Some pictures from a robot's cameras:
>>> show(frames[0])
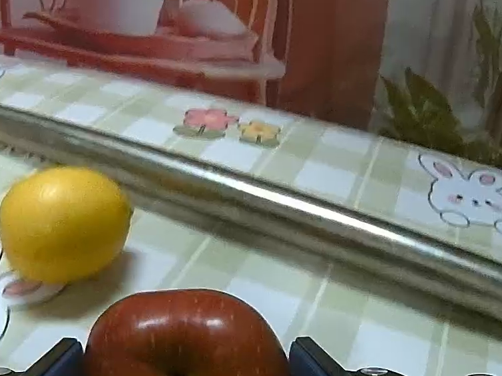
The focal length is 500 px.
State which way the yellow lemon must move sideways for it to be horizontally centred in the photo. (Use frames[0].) Right.
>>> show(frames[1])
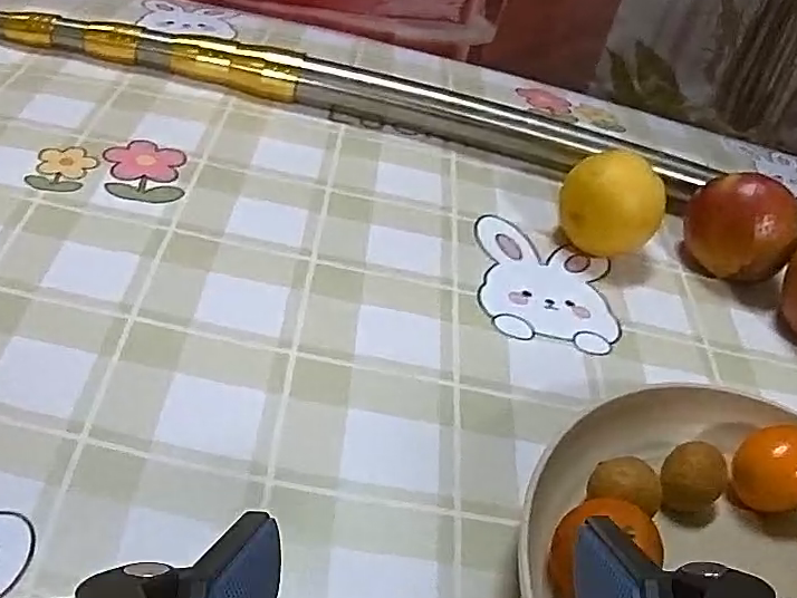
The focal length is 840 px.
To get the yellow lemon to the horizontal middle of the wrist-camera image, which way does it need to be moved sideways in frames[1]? Left.
